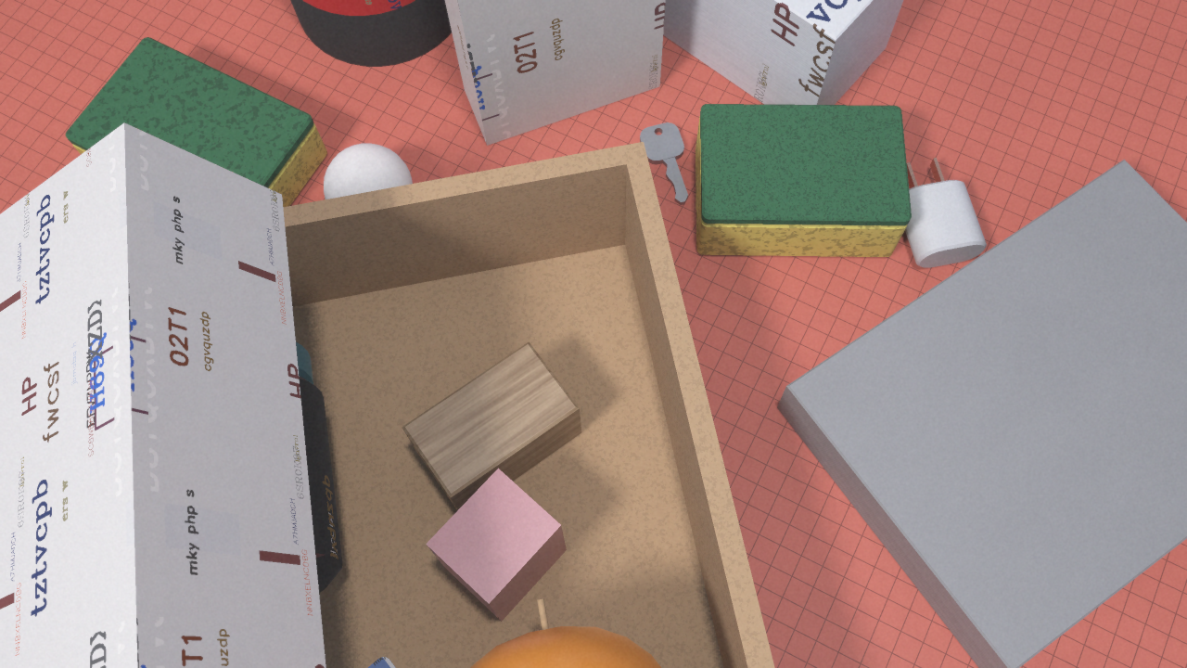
Prompt: Depth ordering question: the block at (495, 425) in front of the key at (666, 154) relative to the camera?
Response: Yes

Prompt: Please tell me the depth of the spot at pixel (981, 548) as seen from the camera.
Response: Roughly 43.0 cm

Prompt: Which is nearest the camera out of the plug at (942, 222) and the spot at pixel (170, 155)?
Response: The spot at pixel (170, 155)

